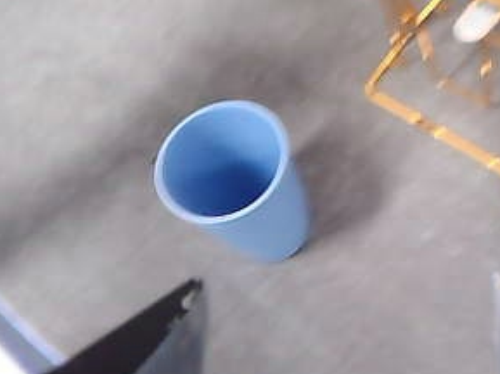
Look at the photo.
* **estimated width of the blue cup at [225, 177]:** 10.4 centimetres.
